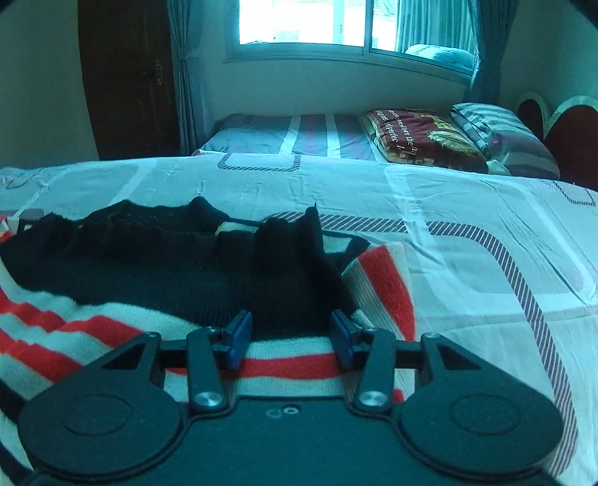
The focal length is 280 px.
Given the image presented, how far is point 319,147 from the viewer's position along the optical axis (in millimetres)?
1166

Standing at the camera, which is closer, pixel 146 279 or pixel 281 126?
pixel 146 279

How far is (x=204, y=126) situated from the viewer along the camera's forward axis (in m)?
1.517

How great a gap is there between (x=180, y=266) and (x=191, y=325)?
0.068 m

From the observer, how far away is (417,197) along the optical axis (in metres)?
0.290

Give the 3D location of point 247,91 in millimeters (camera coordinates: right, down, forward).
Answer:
(-287, -1013, 1484)

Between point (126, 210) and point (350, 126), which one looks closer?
point (126, 210)

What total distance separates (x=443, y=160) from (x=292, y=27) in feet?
4.293

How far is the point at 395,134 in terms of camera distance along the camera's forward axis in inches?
41.02

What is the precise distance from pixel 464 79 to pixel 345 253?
1.939 meters

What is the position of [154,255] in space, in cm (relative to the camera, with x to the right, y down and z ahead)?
(-11.2, 0.0, 20.4)

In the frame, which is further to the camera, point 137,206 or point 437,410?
point 137,206

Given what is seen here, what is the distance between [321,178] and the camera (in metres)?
0.317

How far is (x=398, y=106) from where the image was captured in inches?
58.23

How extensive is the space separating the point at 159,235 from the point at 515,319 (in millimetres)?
300

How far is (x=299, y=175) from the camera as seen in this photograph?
12.59 inches

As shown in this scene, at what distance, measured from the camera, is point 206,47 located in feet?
4.147

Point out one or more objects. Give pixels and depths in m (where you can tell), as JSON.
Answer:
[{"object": "window", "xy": [318, 22]}, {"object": "folded red blanket", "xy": [418, 135], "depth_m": 1.031}, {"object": "striped pillow", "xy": [497, 131], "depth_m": 0.960}, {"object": "dark door", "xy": [126, 75], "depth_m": 1.363}]
